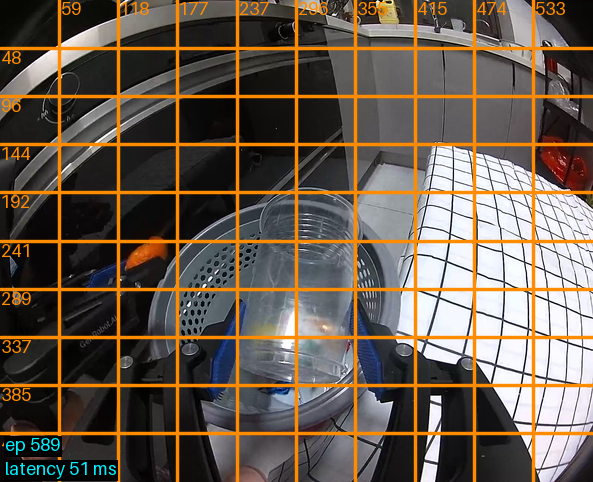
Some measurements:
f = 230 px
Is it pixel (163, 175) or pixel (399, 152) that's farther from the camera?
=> pixel (399, 152)
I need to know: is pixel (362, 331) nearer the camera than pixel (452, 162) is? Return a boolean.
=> true
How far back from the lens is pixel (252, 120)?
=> 366 mm
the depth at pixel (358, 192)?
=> 1012 mm
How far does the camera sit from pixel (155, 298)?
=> 226 mm
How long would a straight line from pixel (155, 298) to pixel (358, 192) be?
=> 968 mm
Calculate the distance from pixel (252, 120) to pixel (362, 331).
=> 407 mm
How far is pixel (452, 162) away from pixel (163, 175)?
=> 496 mm
